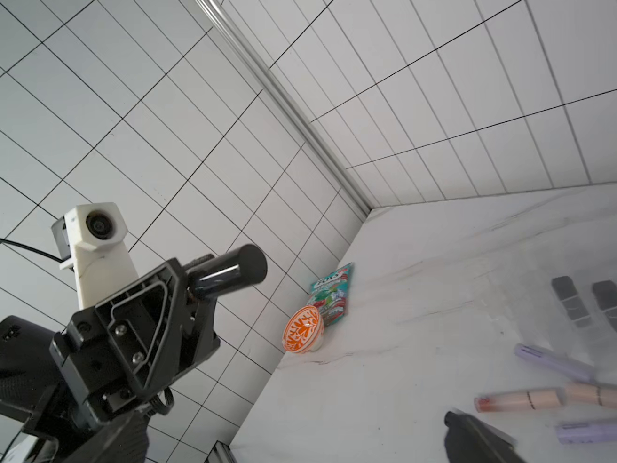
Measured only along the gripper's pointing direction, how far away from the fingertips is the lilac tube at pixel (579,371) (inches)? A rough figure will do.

About 9 in, forward only.

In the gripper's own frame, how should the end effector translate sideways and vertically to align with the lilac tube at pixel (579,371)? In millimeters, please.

It's 337 mm to the right and 199 mm down in the gripper's frame.

